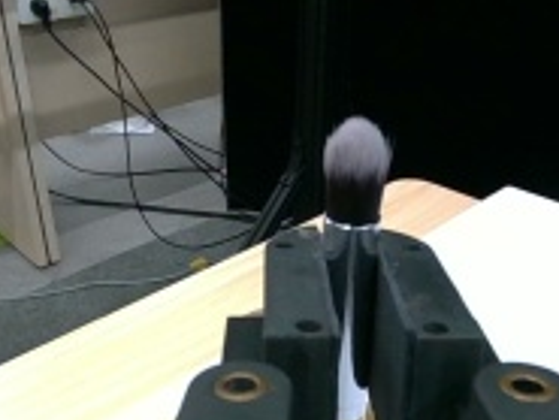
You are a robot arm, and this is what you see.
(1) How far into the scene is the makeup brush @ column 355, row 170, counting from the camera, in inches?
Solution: 3.8 inches
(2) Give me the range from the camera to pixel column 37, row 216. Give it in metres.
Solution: 1.591 metres
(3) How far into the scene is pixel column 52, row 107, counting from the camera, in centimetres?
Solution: 151.0 centimetres
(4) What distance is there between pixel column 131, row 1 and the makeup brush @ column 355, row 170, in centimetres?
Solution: 156.8 centimetres
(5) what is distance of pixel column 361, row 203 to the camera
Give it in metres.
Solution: 0.098 metres
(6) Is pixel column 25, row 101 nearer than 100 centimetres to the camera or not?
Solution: No
